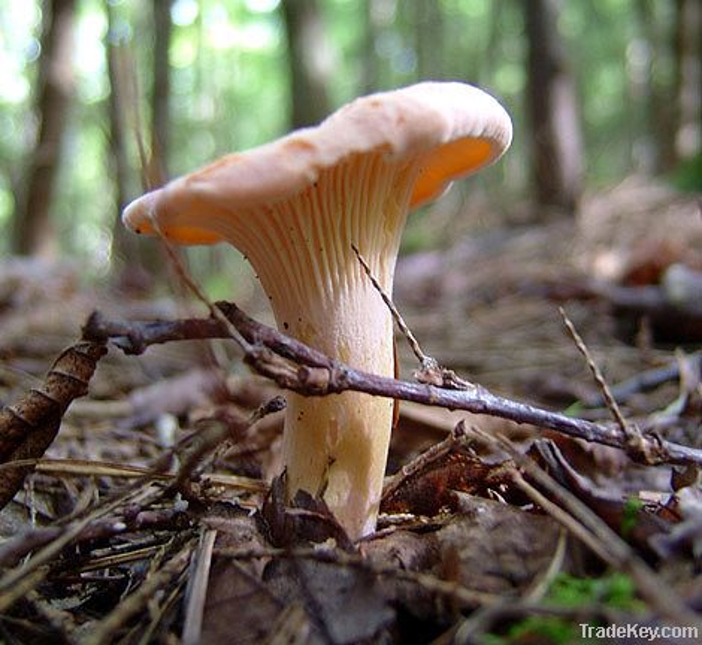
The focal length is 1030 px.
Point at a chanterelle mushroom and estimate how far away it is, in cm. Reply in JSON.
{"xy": [321, 262], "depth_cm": 17.2}
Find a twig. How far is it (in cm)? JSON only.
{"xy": [368, 566], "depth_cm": 14.4}
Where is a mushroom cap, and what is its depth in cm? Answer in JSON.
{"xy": [341, 136], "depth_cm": 14.5}
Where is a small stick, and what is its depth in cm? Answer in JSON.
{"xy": [610, 400], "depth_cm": 16.0}
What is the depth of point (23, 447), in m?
0.168
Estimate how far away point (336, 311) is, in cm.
17.4
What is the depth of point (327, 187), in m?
0.163
